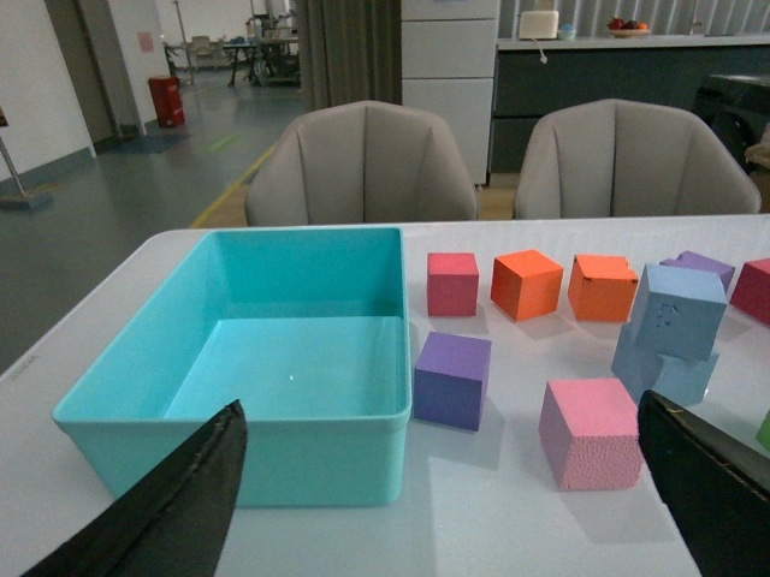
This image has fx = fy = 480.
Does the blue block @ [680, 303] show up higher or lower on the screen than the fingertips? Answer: higher
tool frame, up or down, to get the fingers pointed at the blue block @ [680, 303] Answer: down
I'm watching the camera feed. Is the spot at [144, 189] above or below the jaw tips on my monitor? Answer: above
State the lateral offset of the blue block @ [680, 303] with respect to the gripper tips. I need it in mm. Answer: right by 234 mm
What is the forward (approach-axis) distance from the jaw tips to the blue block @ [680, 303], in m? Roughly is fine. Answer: roughly 0.26 m
